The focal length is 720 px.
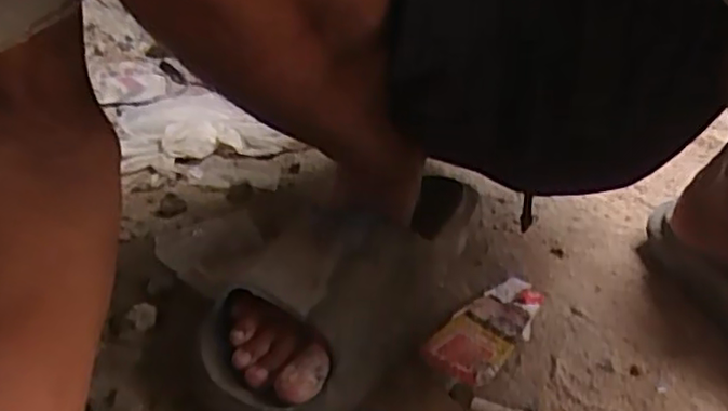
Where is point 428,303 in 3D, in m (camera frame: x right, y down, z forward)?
(0.048, 0.072, 0.529)

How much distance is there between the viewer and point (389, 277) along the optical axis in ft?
1.63

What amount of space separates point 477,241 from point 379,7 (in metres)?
0.35

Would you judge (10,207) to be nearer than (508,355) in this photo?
Yes

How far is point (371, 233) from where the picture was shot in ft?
1.62

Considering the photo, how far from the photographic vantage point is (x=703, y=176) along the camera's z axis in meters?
0.53

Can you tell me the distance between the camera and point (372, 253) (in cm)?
48.9

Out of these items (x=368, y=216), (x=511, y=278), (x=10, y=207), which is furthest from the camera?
(x=511, y=278)

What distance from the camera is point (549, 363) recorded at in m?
0.49

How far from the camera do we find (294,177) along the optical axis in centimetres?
72.9

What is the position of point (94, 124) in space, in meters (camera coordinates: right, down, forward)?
(-0.127, -0.038, 0.348)

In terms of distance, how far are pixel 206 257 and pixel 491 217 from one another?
0.26 meters

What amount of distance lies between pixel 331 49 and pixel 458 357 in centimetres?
25.6

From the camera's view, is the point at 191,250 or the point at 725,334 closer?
the point at 725,334

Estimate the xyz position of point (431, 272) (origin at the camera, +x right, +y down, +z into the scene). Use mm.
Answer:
(51, 50, 541)

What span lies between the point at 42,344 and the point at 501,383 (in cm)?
32.1

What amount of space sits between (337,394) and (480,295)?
0.16 meters

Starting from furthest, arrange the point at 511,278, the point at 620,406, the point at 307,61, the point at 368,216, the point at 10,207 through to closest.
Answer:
the point at 511,278
the point at 368,216
the point at 620,406
the point at 307,61
the point at 10,207

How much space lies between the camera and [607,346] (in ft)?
1.65

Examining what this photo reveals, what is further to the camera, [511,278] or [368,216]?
[511,278]

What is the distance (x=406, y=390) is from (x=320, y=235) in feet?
0.43

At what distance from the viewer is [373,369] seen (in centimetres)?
47.1

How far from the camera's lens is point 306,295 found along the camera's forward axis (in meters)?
0.48
